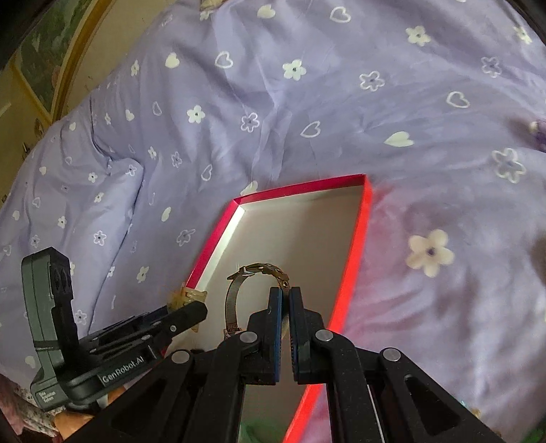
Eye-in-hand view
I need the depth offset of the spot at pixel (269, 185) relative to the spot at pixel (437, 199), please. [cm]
around 17.1 cm

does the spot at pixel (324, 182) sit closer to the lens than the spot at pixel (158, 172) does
yes

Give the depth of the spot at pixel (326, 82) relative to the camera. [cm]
around 32.8 cm

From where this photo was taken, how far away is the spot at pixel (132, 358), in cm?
around 9.3 cm

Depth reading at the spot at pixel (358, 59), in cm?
around 28.8 cm

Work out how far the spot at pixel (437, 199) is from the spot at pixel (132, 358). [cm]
around 27.1 cm

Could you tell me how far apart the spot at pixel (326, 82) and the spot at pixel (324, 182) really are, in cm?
around 22.7 cm

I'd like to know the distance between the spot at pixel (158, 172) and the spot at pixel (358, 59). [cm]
around 57.9 cm

